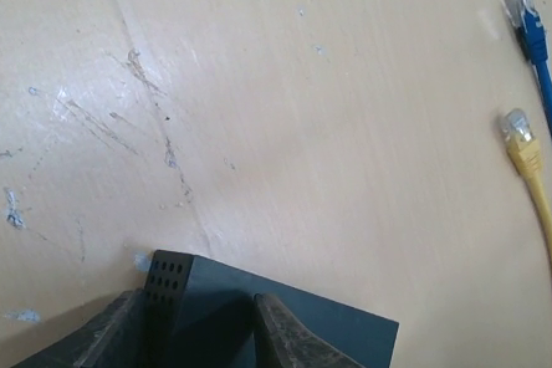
Robot self-check: advance 30 centimeters in gripper direction; still short of the yellow plug @ column 522, row 147?
no
Tell me the sideways distance I'd have to cover to line up with the yellow plug @ column 522, row 147. I need it in cm.
right 18.5 centimeters
